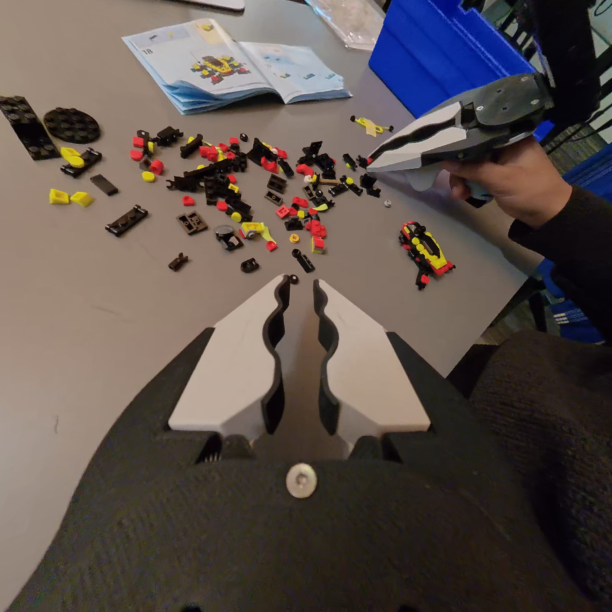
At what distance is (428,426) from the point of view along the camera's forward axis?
6.4 cm

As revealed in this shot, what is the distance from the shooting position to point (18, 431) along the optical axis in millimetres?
121

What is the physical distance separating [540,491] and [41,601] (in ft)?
0.69

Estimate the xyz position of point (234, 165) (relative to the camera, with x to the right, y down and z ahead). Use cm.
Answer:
(-6.4, -12.6, 23.0)

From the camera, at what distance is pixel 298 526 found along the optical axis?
44 mm

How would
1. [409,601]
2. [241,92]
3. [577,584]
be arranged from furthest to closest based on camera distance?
[241,92] > [577,584] > [409,601]

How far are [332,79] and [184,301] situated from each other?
38.5 cm

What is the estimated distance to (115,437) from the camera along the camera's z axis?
6.1cm

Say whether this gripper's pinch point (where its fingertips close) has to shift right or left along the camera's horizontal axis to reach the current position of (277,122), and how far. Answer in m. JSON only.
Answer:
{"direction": "left", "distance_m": 0.032}

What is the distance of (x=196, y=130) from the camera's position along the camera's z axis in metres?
0.24

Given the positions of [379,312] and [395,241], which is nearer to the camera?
[379,312]

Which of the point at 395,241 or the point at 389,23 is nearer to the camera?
the point at 395,241

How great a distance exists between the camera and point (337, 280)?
231 millimetres

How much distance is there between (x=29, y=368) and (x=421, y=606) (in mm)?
184

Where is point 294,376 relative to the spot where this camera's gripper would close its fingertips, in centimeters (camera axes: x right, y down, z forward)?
(-0.8, 6.4, 2.8)

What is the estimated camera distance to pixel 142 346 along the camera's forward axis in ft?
0.50

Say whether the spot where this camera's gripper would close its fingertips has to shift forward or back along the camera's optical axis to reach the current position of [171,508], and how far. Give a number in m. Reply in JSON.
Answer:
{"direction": "back", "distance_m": 0.106}

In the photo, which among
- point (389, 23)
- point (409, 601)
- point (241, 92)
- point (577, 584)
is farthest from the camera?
point (389, 23)

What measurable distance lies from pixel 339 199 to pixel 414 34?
31.9 cm

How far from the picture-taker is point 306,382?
0.599ft

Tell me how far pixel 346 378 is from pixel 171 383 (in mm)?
51

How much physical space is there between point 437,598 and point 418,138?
0.36 meters

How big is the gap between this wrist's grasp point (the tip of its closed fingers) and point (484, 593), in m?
0.13

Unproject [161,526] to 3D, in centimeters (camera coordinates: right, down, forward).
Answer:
(-2.5, 3.8, 4.4)

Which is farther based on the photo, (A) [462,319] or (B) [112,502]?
(A) [462,319]

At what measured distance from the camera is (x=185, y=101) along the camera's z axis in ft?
0.77

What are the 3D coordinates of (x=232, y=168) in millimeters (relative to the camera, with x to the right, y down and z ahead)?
(-67, -126, 234)
